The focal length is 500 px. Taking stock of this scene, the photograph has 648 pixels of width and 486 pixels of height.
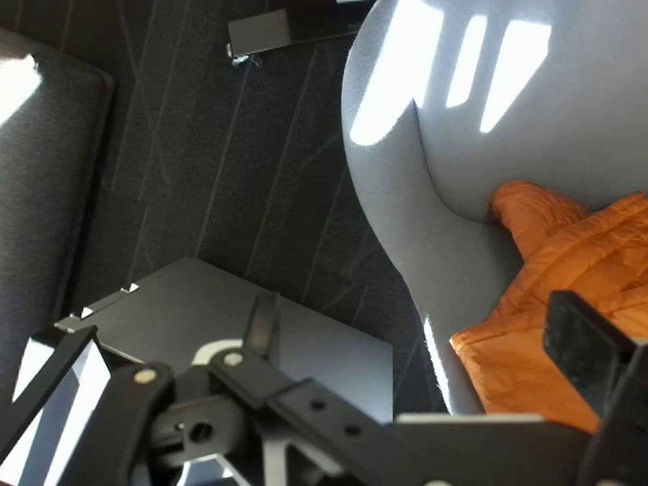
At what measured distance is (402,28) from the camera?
78.8 centimetres

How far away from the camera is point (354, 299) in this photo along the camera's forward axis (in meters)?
1.317

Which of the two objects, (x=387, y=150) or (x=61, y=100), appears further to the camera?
(x=61, y=100)

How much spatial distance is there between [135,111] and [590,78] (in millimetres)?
1092

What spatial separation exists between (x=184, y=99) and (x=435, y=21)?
2.501 ft

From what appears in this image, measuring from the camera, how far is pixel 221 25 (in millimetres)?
1257

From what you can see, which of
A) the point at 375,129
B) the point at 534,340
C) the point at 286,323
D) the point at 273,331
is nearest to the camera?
the point at 273,331

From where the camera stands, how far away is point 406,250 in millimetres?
785

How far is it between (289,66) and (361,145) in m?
0.547

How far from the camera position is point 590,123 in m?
0.803

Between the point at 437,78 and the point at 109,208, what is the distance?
1006mm

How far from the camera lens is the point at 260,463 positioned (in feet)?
0.337

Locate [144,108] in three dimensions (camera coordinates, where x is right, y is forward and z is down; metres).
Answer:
(-0.484, 1.340, -0.364)

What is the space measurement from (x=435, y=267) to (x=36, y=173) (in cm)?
97.1

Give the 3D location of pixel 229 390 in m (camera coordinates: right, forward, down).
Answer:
(-0.020, 0.106, 0.032)

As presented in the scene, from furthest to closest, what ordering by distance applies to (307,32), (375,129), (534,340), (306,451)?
(307,32) → (375,129) → (534,340) → (306,451)

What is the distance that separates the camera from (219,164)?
133.2 centimetres

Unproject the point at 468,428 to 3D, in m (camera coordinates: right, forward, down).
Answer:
(0.028, 0.095, 0.036)

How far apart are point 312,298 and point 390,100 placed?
0.671 metres

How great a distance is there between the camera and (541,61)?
31.01 inches

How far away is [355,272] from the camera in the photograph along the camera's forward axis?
130.8 centimetres

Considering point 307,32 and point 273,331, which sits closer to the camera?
point 273,331
